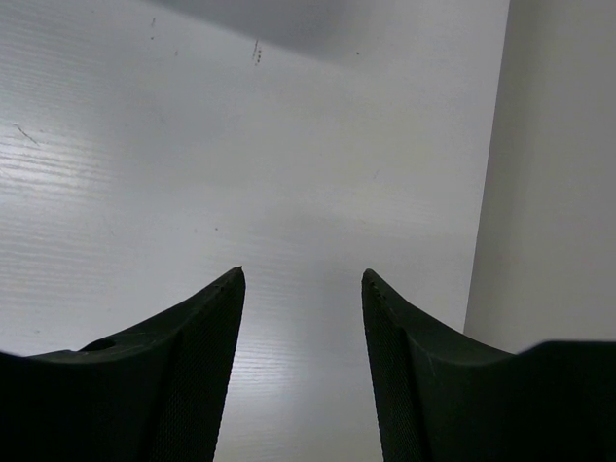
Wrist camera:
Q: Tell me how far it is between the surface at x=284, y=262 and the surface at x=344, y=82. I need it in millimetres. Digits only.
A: 151
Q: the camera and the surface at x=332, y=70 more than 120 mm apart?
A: yes
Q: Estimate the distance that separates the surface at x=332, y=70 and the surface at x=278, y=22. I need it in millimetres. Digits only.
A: 53
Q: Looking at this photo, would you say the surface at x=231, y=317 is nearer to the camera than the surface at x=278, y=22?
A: yes
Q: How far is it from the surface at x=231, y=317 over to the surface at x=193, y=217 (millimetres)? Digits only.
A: 160
